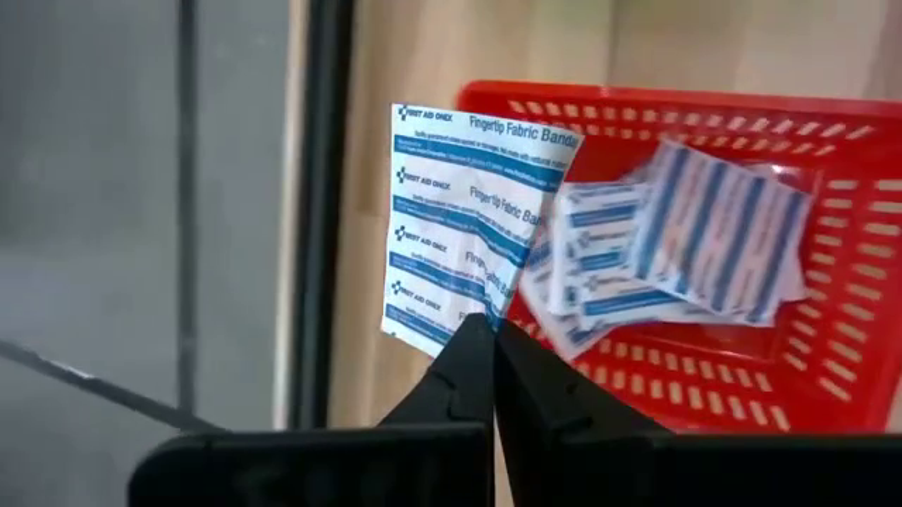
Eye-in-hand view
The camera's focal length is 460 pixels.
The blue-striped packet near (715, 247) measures 6 cm across.
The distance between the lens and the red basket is 17 cm.
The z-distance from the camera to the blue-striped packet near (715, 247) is 17 cm.
